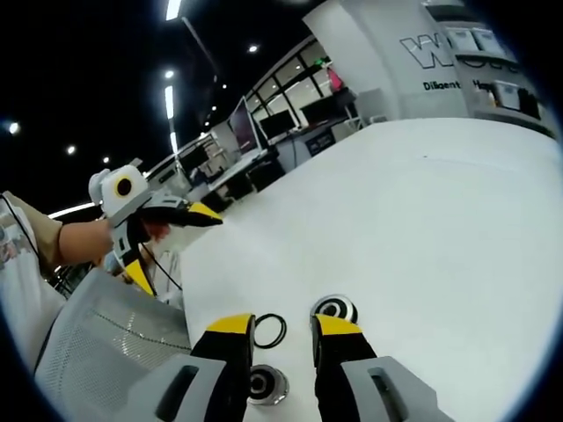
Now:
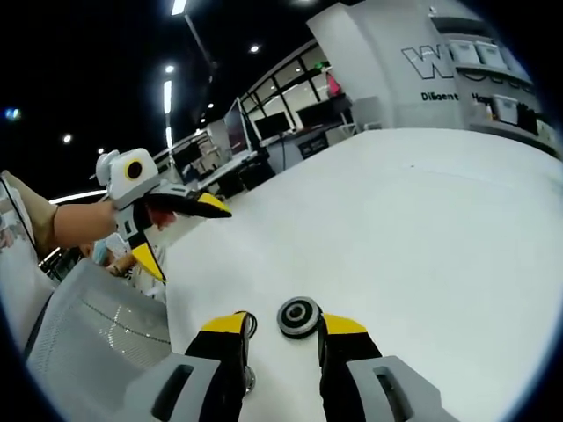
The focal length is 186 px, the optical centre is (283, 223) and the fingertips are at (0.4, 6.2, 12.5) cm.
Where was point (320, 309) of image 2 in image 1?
[353, 306]
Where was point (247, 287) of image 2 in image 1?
[258, 288]
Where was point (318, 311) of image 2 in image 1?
[352, 308]
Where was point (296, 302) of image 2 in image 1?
[329, 301]
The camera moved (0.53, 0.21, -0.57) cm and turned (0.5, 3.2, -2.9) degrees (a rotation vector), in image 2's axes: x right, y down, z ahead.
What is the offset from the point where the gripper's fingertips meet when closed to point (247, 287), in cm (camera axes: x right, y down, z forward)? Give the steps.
In image 1: (258, 288)
Lens distortion: small
Corrected for the turn = (258, 288) rotated by (-0.5, -3.2, 2.9) degrees = (244, 289)
Parallax in x = 244 - 247 = -3 px, too small to triangulate
Depth by eye ~ 24.7 cm
Right of the camera ~ -5.0 cm
Down from the camera ~ 8.9 cm
From the fingertips = (right, down, depth) - fingertips = (-5.0, 8.9, 24.7) - (0.4, 6.2, 12.5) = (-5.4, 2.7, 12.2) cm
Between the fingers? no
